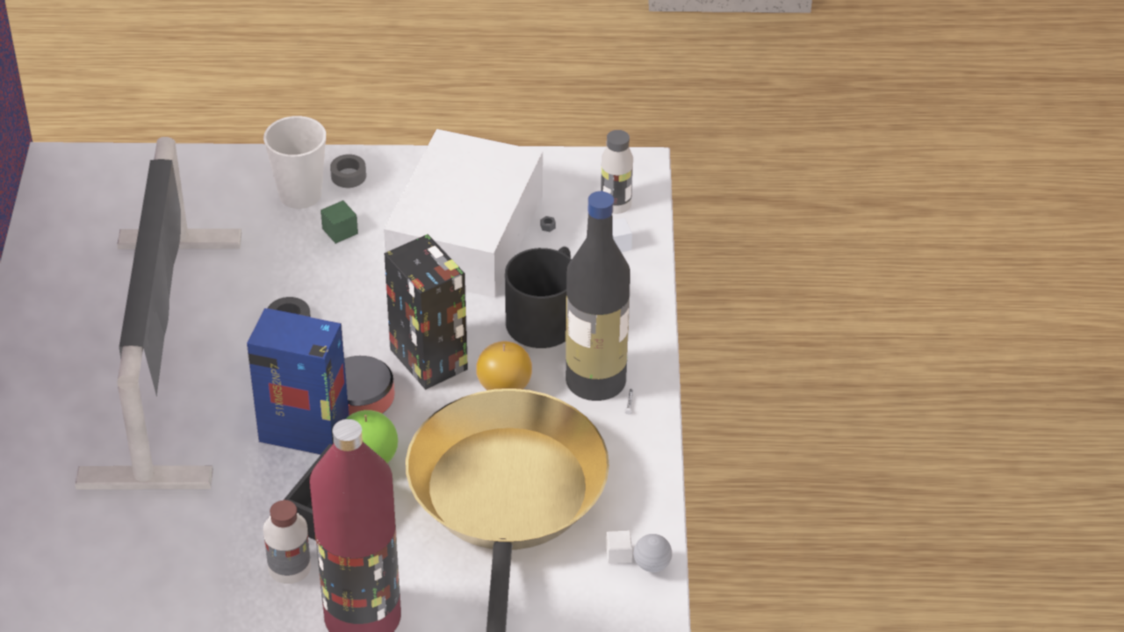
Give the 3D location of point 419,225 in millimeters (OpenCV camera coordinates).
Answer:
(-183, -116, 3029)

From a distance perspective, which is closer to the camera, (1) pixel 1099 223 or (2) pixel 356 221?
(2) pixel 356 221

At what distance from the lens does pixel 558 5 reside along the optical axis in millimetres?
5025

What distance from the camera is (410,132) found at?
4729mm

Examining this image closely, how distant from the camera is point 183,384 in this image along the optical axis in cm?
293.9

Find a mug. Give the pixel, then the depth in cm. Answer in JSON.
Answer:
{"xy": [536, 297], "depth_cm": 292.6}

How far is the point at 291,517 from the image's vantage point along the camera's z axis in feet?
8.712

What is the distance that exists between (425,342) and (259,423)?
0.729 feet

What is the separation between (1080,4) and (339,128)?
5.265 feet

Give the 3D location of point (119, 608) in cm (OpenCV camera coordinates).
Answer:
(-50.2, 33.3, 268.9)

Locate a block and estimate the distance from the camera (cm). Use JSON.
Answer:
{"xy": [619, 547], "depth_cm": 272.4}

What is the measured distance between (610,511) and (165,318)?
58.8 centimetres

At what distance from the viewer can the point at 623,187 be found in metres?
3.135

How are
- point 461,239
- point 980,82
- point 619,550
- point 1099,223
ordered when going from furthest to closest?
point 980,82 > point 1099,223 > point 461,239 > point 619,550

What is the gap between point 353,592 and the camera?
2587 mm

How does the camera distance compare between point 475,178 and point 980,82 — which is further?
point 980,82

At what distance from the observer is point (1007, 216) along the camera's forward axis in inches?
179.77

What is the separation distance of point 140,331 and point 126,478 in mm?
190

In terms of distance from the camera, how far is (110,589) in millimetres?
2709
